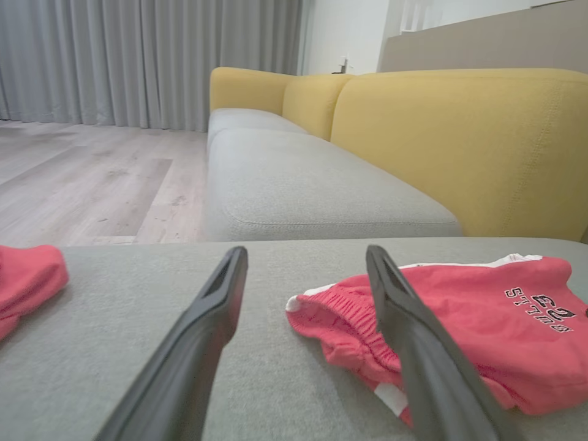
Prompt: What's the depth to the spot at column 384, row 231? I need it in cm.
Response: about 59.5 centimetres

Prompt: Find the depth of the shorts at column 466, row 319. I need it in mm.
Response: about 228 millimetres

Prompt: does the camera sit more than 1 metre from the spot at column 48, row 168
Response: yes

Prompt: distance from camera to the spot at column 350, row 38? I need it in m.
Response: about 2.119 metres

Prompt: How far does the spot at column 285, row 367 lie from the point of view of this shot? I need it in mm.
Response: about 198 millimetres

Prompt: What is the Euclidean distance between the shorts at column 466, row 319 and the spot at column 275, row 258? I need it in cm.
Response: about 19.9 centimetres

